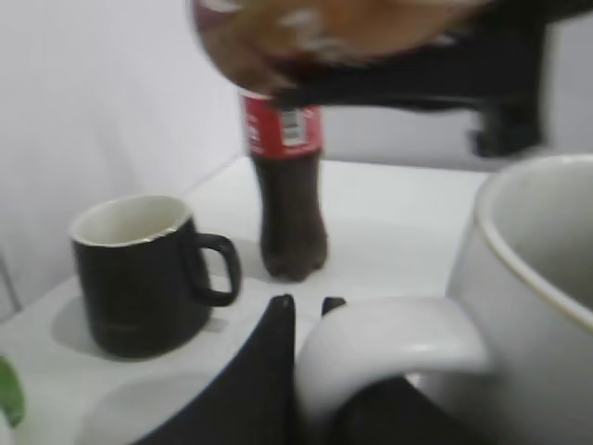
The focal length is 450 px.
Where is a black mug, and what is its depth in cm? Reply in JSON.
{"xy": [151, 298], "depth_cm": 29.9}
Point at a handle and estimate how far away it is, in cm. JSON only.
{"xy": [365, 343], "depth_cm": 6.9}
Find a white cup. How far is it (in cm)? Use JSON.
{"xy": [498, 349], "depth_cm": 7.0}
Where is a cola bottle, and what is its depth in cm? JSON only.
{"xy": [284, 139], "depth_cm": 33.5}
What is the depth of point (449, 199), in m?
0.520
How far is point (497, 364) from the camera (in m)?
0.070
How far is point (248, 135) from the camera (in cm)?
35.0
